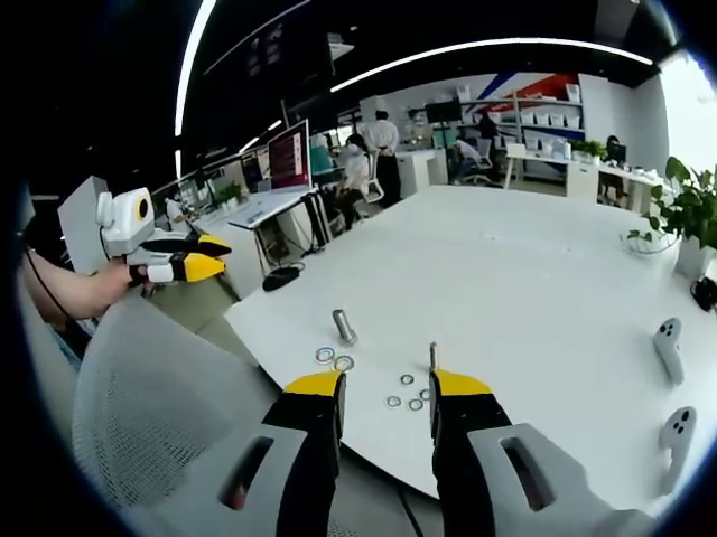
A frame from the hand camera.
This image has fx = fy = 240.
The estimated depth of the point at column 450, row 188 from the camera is 1133 mm.
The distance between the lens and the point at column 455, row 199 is 958 mm.
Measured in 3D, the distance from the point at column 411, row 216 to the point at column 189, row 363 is 808 mm.
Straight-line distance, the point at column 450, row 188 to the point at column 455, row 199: 213 mm.
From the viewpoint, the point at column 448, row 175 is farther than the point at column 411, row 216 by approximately 2997 mm.
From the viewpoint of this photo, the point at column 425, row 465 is 188 mm away.
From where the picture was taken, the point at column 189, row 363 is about 244 mm away.
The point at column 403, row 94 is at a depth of 4751 mm.
